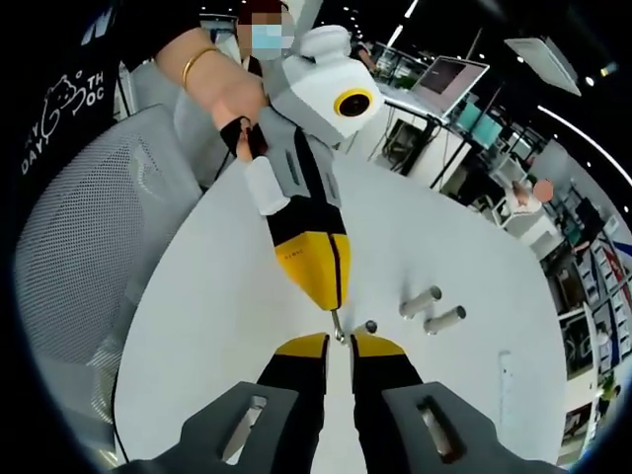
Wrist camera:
Depth-wise, of the surface at (227, 110) and the surface at (449, 186), the nearer is the surface at (227, 110).
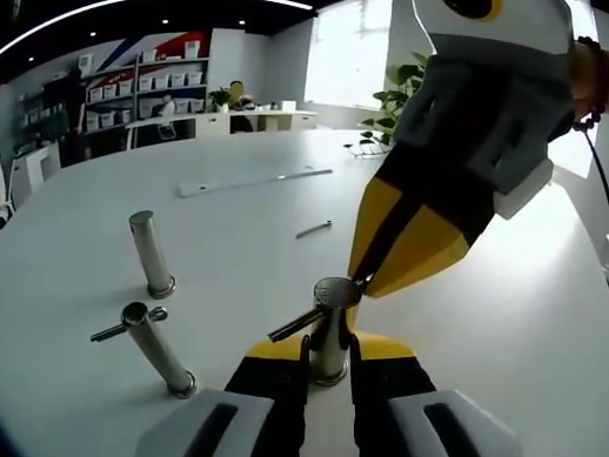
Depth-wise, of the surface at (178, 82) and the surface at (468, 303), the nearer is the surface at (468, 303).
